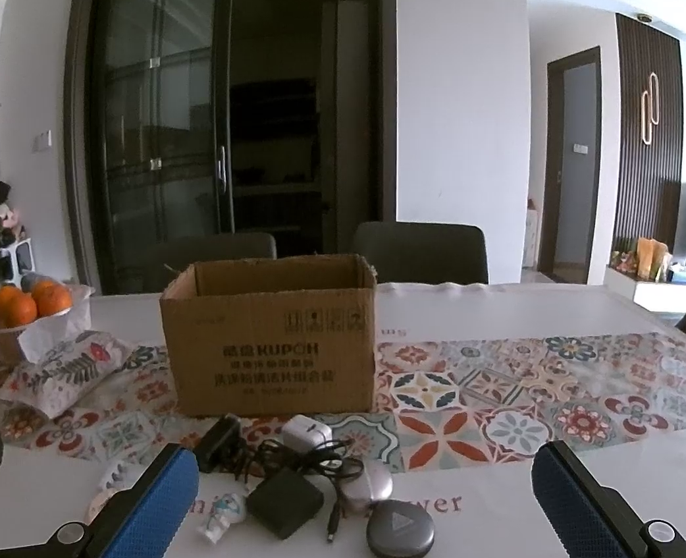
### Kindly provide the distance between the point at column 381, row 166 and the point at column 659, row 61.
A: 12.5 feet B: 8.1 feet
B

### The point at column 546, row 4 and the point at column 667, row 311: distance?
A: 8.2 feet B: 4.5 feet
A

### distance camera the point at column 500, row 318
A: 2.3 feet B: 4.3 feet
A

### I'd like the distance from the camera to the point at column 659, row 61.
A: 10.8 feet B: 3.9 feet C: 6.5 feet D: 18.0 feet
C

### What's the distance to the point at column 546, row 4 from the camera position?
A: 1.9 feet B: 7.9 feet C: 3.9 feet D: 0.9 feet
B

